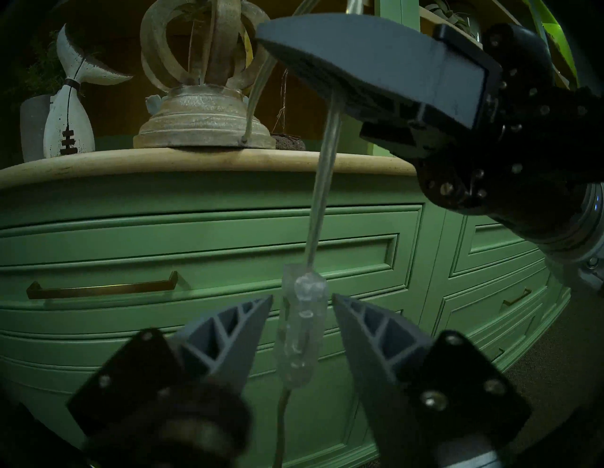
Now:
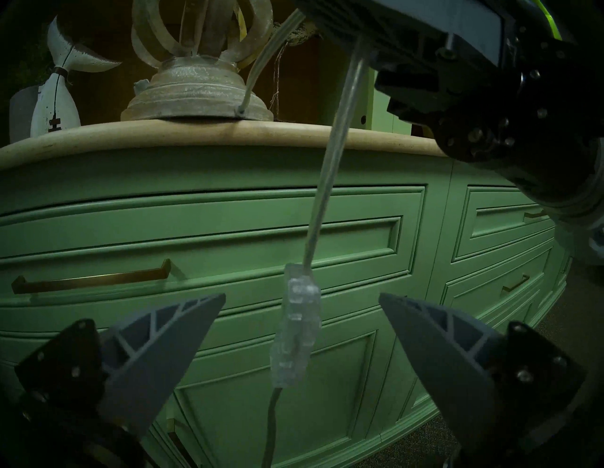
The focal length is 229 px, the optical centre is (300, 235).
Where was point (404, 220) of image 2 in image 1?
[401, 237]
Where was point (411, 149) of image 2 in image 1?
[407, 171]
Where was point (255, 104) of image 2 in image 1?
[257, 133]
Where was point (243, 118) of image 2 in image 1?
[245, 147]
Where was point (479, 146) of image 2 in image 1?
[450, 198]
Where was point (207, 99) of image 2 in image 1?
[213, 130]
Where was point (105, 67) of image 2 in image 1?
[116, 81]
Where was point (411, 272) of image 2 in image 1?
[407, 286]
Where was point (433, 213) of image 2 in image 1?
[430, 230]
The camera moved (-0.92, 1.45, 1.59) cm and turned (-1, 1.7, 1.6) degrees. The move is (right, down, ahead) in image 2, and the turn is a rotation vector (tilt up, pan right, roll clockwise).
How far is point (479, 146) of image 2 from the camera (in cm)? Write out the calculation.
Match in image 1: (450, 198)
Lens distortion: too large to triangulate
Depth ≈ 8.1 cm
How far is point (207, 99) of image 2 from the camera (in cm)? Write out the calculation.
Match in image 1: (213, 130)
Lens distortion: too large to triangulate
Depth ≈ 15.5 cm
